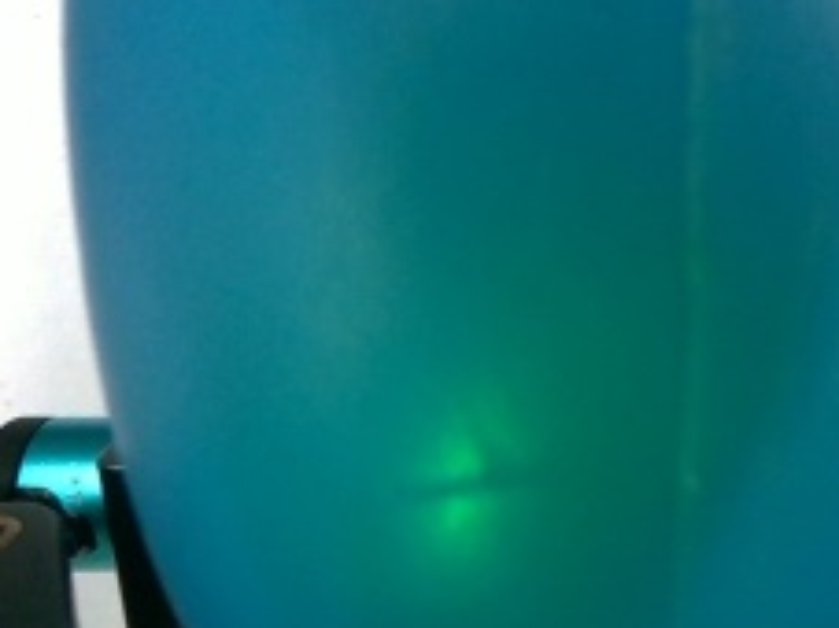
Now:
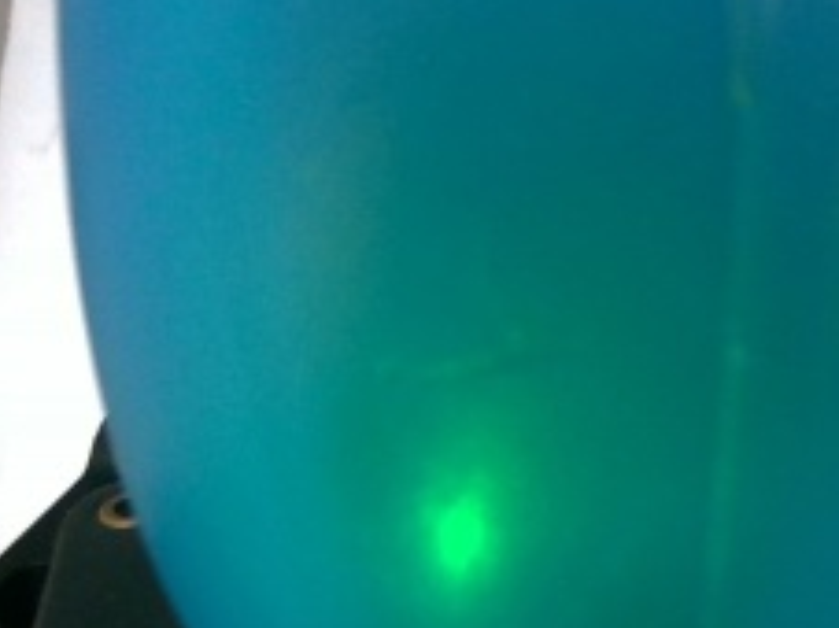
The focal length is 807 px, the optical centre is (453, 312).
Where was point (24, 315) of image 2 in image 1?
out of view
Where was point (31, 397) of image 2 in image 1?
out of view
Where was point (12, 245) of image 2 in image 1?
out of view
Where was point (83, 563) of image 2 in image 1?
on the gripper
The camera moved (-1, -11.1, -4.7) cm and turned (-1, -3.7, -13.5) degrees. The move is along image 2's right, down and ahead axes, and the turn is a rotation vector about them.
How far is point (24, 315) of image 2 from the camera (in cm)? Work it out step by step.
In image 1: out of view, so can't triangulate
Estimated depth ≈ 29.3 cm
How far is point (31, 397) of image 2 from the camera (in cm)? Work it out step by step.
In image 1: out of view, so can't triangulate
Estimated depth ≈ 28.1 cm
